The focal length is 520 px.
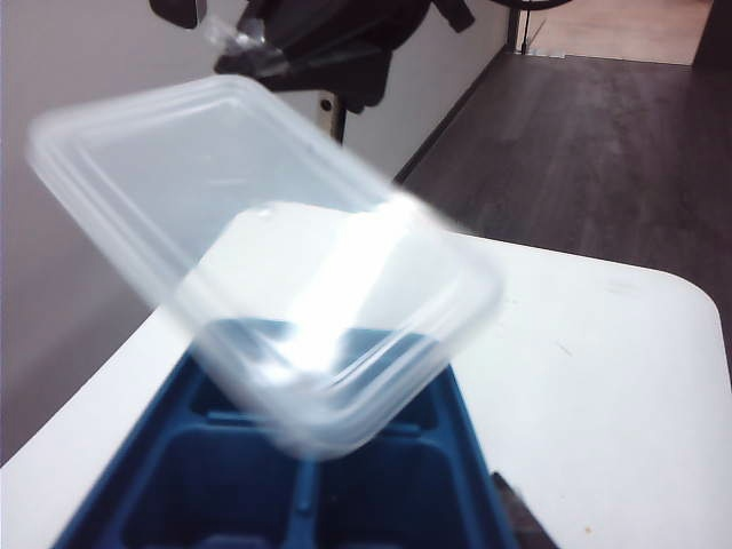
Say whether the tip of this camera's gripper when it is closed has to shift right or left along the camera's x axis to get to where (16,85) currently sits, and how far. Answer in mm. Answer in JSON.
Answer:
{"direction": "left", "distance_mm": 403}

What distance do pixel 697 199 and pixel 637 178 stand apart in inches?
7.77

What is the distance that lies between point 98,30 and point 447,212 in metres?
1.18

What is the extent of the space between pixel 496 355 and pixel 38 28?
24.82 inches

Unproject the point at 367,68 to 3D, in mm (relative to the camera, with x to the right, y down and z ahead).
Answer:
(-3, -88, 221)

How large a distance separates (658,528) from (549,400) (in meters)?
0.10

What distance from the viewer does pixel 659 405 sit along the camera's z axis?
1.154ft

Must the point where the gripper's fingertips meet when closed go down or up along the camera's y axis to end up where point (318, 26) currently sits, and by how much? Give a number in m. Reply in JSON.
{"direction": "up", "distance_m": 0.126}

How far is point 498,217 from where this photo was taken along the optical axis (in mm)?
1651

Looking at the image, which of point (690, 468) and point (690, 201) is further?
point (690, 201)

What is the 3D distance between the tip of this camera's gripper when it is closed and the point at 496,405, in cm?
28.3

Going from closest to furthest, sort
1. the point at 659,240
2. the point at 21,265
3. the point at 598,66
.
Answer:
the point at 21,265
the point at 659,240
the point at 598,66

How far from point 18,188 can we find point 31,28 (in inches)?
7.32

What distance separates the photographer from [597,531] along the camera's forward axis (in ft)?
0.95

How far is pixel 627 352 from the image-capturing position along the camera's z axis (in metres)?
0.39

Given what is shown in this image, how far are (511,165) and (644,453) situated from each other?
1695mm

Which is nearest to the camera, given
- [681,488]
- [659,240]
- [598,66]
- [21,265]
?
[681,488]

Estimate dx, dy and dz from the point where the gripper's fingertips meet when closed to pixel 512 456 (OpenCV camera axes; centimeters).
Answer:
(9.5, 7.6, 23.1)

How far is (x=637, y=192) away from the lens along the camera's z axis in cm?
171.8

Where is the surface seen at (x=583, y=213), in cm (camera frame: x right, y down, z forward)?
(65.6, -19.8, 164.3)

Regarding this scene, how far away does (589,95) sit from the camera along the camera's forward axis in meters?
2.37

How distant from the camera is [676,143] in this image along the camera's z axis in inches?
77.61

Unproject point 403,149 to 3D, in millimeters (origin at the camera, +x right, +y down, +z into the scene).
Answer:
(95, -441, 1807)

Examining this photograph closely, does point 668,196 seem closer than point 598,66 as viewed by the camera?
Yes

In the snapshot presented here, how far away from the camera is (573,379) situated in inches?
14.63

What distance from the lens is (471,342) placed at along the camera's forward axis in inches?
15.90

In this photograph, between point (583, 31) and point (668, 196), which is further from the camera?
point (583, 31)
